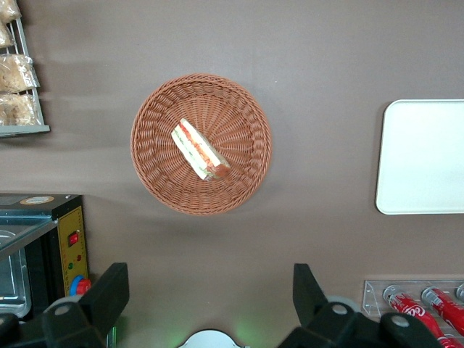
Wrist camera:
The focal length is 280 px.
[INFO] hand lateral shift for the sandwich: 1.9 inches left.
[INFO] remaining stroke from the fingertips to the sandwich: 15.2 inches.
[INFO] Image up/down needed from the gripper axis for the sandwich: Up.
